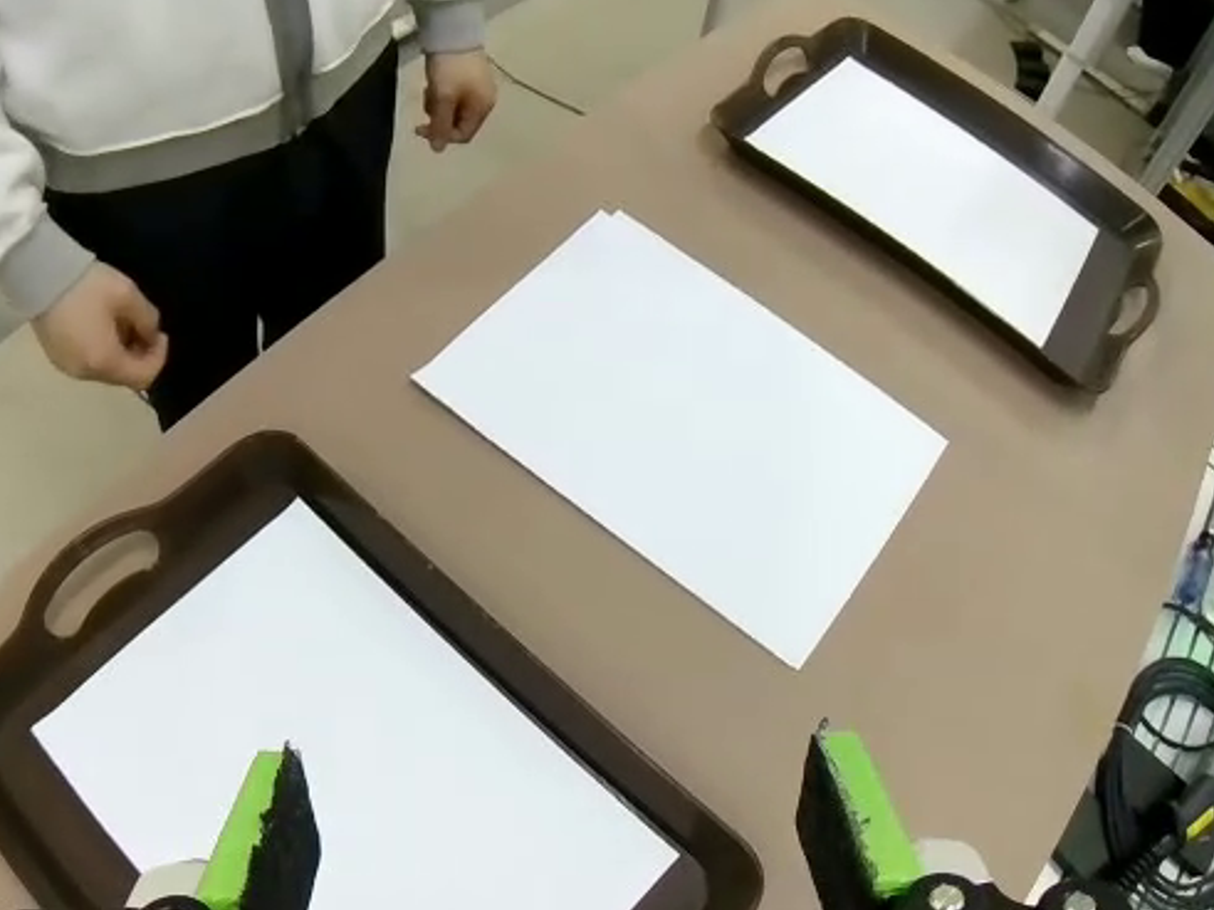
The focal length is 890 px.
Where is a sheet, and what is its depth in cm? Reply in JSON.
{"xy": [686, 416], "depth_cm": 57.2}
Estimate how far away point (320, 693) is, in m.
0.469
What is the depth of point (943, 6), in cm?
239.4
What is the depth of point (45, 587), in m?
0.456
